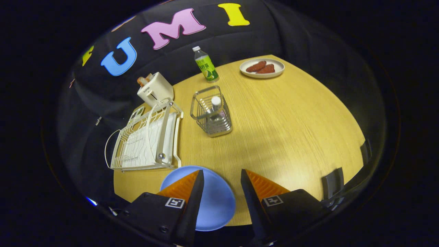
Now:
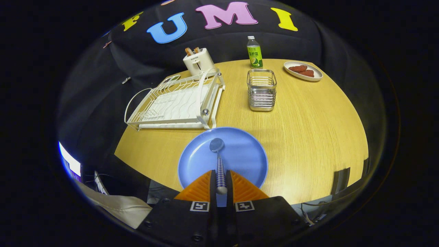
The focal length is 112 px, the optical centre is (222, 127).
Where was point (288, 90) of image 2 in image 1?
[248, 97]
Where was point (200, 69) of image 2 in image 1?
[156, 100]
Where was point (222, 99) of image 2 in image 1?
[182, 129]
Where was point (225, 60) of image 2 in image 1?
[183, 78]
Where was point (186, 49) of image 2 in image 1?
[138, 79]
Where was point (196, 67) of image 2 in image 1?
[151, 98]
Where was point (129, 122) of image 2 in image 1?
[112, 168]
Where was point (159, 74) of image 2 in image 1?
[127, 108]
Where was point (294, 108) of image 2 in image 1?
[256, 119]
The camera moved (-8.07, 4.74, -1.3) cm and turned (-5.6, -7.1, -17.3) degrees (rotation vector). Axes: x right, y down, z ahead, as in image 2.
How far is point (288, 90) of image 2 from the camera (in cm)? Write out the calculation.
Same point in image 1: (248, 97)
Lens distortion: too large to triangulate
Depth ≈ 32.0 cm
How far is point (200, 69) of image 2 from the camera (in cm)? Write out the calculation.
Same point in image 1: (156, 100)
Lens distortion: too large to triangulate
Depth ≈ 45.6 cm
